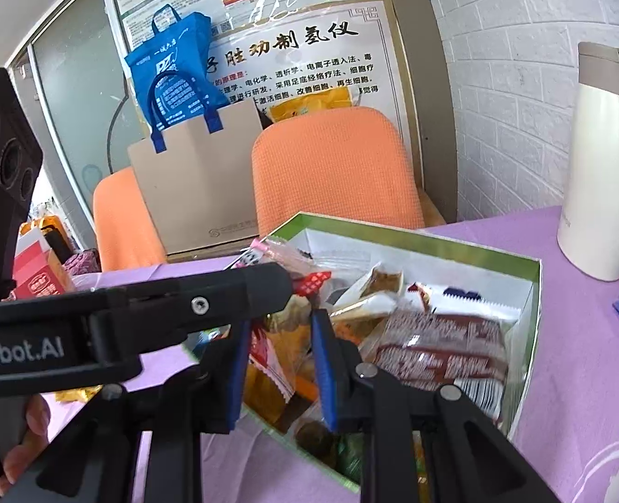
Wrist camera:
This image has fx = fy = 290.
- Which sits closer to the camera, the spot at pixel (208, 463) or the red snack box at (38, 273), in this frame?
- The spot at pixel (208, 463).
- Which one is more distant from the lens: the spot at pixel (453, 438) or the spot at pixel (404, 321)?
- The spot at pixel (404, 321).
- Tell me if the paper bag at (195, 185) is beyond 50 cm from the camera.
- Yes.
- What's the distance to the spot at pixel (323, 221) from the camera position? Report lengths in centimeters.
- 32.2 cm.
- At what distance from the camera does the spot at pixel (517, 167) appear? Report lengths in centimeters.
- 49.3 cm.
